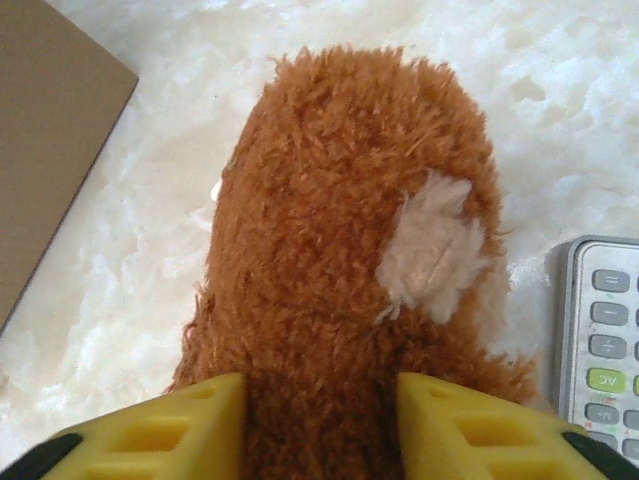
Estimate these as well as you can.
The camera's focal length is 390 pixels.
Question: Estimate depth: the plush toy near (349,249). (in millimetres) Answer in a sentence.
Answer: The distance between the lens and the plush toy near (349,249) is 88 millimetres.

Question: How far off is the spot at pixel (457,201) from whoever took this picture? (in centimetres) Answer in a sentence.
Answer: The range from the camera to the spot at pixel (457,201) is 8.6 centimetres.

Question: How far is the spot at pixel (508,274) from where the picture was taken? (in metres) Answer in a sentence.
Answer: The distance from the camera to the spot at pixel (508,274) is 0.158 metres.

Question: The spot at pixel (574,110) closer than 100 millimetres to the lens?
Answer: No.

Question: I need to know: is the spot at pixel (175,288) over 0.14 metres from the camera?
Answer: Yes.

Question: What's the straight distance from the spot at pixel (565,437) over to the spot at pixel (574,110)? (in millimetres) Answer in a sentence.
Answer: The 3D distance between the spot at pixel (565,437) and the spot at pixel (574,110) comes to 149 millimetres.

